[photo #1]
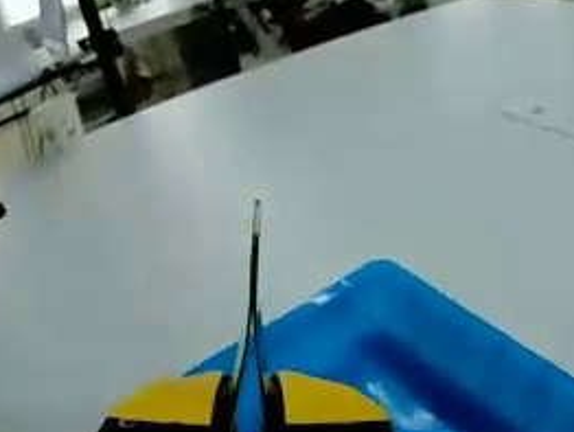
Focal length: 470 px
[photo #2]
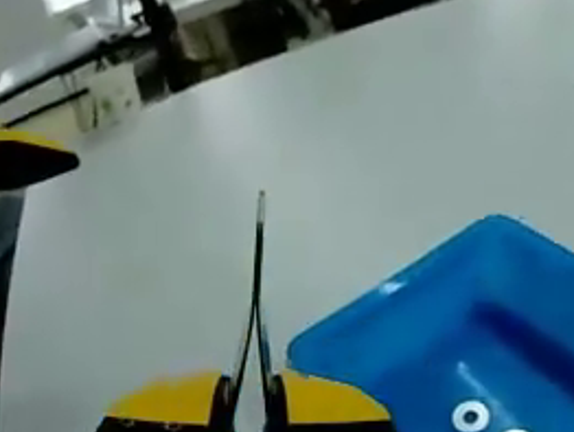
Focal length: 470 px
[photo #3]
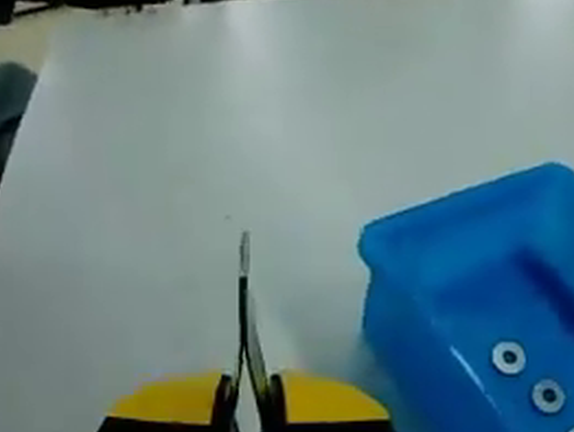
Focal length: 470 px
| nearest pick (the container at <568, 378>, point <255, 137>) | the container at <568, 378> |
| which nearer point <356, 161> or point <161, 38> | point <356, 161> |
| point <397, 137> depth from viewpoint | 323 mm |
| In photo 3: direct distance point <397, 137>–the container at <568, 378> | 209 mm |
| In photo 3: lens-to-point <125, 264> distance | 222 mm |
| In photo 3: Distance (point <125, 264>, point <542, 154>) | 292 mm |
